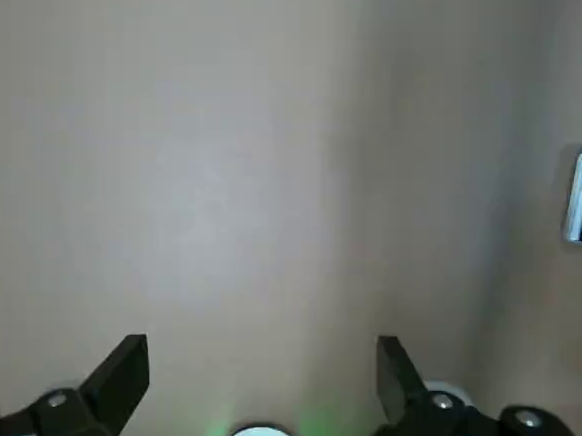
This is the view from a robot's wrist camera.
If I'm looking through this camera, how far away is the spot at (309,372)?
0.679 metres
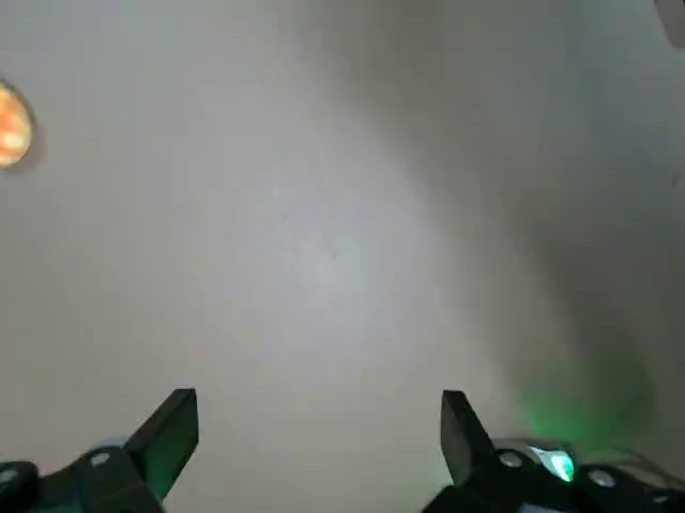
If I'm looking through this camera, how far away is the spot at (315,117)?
0.491 metres
